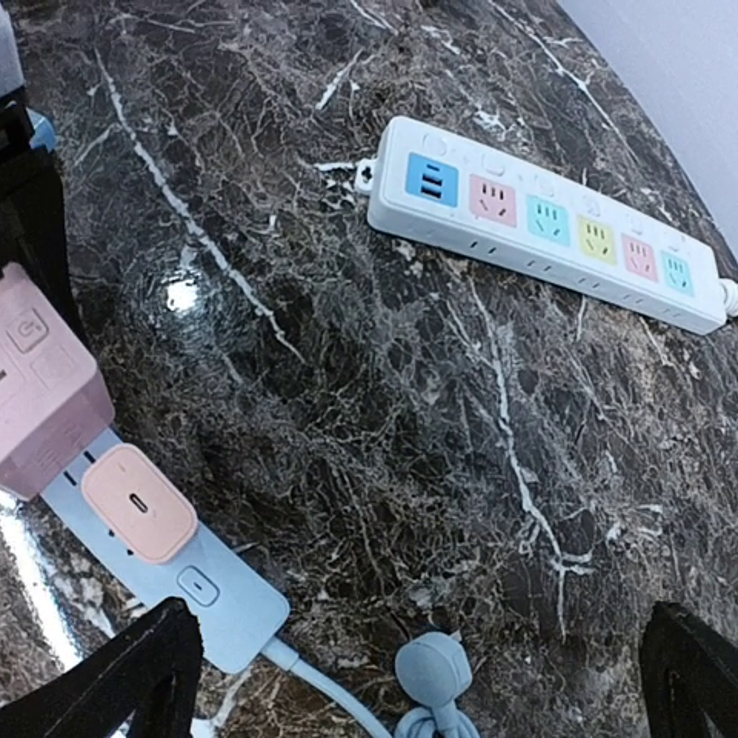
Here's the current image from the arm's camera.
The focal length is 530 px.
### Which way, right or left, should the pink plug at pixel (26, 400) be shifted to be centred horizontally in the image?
right

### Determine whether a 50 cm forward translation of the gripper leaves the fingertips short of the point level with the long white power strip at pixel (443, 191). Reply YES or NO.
NO

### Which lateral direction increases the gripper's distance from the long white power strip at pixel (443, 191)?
left

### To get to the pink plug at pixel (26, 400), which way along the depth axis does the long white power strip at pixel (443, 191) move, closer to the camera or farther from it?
closer

